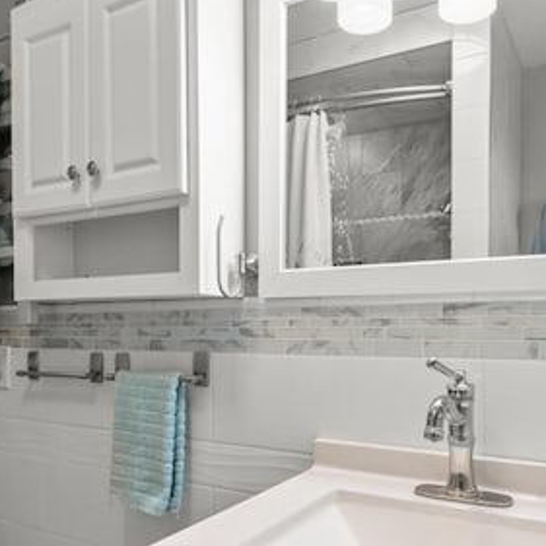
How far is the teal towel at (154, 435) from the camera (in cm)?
122.7
